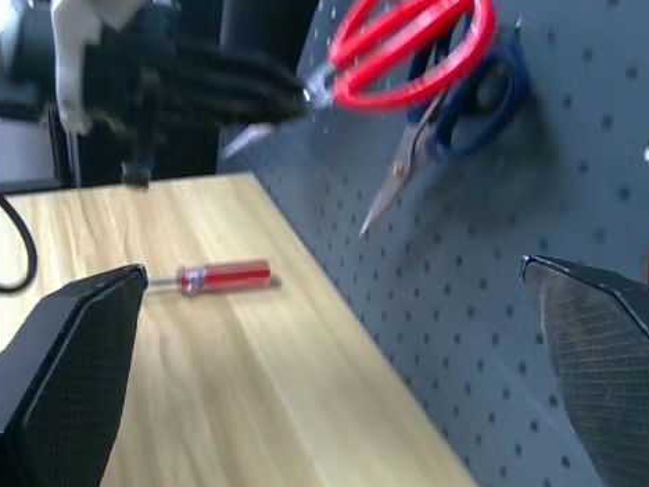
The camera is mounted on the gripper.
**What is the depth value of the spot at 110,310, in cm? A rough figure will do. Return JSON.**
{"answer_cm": 9}

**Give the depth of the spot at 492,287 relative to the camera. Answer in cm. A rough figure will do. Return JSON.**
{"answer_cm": 33}

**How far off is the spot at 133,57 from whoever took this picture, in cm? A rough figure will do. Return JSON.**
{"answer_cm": 25}

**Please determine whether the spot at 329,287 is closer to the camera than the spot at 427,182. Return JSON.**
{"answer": false}

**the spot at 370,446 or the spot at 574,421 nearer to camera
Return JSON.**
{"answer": "spot at 574,421"}

